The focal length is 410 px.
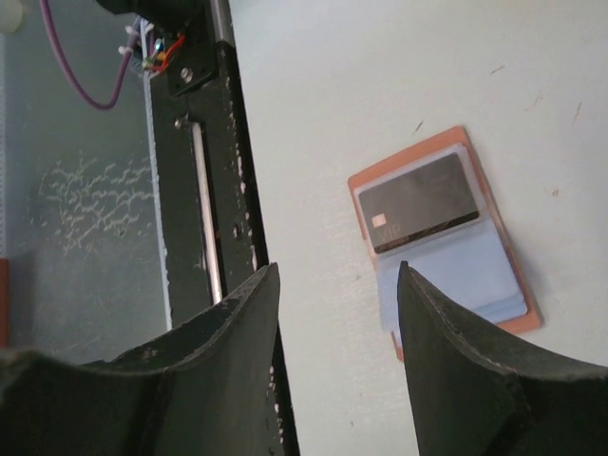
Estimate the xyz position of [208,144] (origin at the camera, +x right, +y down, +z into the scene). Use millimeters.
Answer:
(-102, -90, 455)

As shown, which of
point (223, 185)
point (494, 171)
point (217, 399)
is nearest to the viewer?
point (217, 399)

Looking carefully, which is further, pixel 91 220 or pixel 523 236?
pixel 91 220

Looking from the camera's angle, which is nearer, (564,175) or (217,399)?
(217,399)

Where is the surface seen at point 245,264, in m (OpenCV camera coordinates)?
(-0.055, 0.035, 0.405)

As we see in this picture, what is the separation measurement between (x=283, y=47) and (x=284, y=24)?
0.027 meters

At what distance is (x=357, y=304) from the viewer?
0.338 meters

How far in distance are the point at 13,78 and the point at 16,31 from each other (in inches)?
3.41

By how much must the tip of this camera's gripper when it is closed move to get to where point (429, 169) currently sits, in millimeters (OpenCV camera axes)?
(85, -62, 160)

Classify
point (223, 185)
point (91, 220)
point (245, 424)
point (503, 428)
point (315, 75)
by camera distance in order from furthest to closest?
point (91, 220), point (223, 185), point (315, 75), point (245, 424), point (503, 428)

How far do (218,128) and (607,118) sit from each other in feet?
1.161

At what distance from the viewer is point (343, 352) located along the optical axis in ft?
1.113

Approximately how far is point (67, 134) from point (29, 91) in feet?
0.496

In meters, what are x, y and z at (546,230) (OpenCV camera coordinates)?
(0.167, 0.002, 0.267)

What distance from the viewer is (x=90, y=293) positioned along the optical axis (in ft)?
1.733

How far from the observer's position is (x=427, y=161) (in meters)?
0.314

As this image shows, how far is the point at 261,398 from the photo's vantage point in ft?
0.395

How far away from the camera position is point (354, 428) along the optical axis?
32.6 cm

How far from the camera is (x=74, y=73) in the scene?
2.027 ft

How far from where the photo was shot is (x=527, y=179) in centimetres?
27.8

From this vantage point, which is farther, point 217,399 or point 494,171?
point 494,171

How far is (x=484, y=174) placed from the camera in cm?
29.4

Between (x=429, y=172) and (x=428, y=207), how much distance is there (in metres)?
0.028

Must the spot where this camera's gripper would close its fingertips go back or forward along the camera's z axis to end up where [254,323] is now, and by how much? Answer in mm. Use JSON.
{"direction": "back", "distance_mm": 44}

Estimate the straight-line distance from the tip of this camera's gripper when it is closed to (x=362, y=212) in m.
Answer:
0.191

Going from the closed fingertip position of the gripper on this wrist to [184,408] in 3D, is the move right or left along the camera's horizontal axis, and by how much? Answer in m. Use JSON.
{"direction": "left", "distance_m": 0.029}

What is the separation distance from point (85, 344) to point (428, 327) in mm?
534
